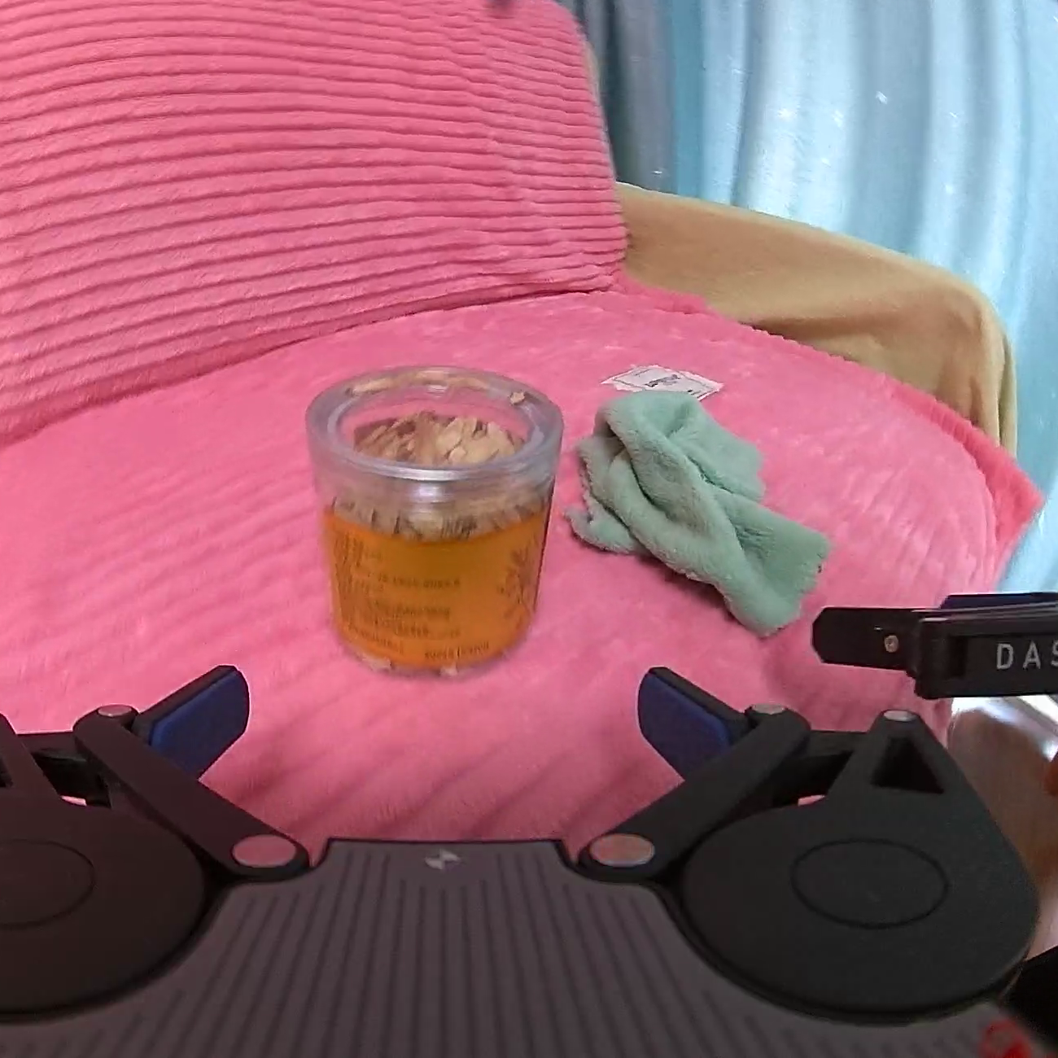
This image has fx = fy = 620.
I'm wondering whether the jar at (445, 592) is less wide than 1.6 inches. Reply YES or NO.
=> NO
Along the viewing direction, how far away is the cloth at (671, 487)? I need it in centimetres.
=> Approximately 26.0 centimetres.
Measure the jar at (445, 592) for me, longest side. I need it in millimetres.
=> I make the jar at (445, 592) about 112 millimetres.
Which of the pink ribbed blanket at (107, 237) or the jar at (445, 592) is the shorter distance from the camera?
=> The jar is closest.
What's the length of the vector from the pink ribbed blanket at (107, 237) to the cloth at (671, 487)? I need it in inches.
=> Around 15.8 inches, point to point.
